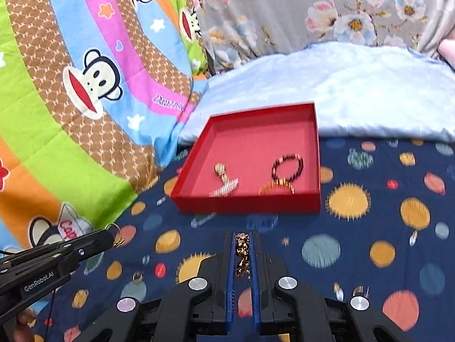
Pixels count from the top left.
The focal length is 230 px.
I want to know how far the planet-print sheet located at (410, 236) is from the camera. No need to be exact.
24 centimetres.
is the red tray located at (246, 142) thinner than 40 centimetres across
Yes.
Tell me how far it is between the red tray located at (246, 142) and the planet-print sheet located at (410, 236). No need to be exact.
37 centimetres.
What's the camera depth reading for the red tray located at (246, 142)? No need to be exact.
49 centimetres.
